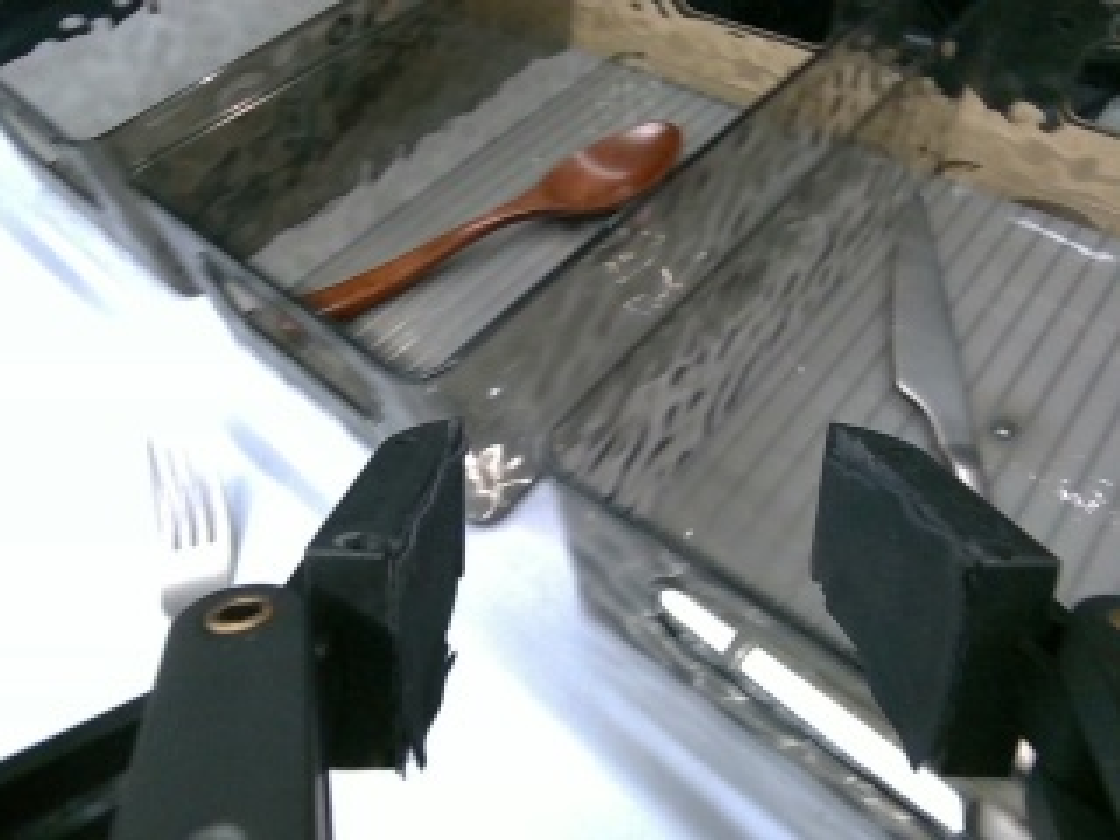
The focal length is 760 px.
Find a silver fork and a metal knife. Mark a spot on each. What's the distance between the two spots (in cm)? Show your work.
Silver fork: pixel (194, 516), depth ≈ 25.5 cm
Metal knife: pixel (925, 341), depth ≈ 26.2 cm
Offset across the image ≈ 25.7 cm
Depth offset = 26.2 − 25.5 = 0.7 cm
Straight-line distance = √(offset across the image² + depth offset²) = √(25.7² + 0.7²) = 25.7 cm
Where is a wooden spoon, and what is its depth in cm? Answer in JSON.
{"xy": [610, 169], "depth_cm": 31.0}
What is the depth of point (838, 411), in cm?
25.3
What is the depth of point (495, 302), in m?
0.299
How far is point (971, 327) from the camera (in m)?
0.268
